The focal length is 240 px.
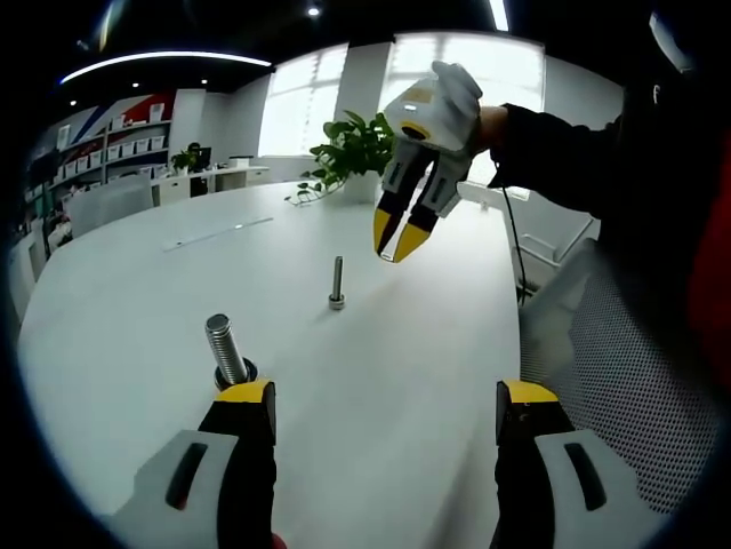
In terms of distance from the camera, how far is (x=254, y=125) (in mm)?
3503

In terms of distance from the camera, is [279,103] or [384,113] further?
[279,103]

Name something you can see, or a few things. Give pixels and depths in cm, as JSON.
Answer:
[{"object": "large upright bolt", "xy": [230, 349], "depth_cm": 13.0}]

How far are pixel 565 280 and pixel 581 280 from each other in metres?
0.03

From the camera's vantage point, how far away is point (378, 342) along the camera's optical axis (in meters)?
0.23

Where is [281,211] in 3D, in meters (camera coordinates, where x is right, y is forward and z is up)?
(-0.280, 0.649, 0.202)

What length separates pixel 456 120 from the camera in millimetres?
154

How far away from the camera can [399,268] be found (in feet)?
1.31

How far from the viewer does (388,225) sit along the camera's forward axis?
25.4cm

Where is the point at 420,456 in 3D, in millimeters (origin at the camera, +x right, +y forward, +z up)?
(29, 131, -119)

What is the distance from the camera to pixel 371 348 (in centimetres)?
22.5

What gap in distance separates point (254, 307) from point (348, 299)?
0.12 m

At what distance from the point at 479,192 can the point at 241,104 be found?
4.97m

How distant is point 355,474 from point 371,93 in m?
3.33

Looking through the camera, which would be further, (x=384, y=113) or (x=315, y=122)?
(x=315, y=122)

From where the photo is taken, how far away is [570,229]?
177.6cm

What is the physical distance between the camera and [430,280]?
0.37 meters
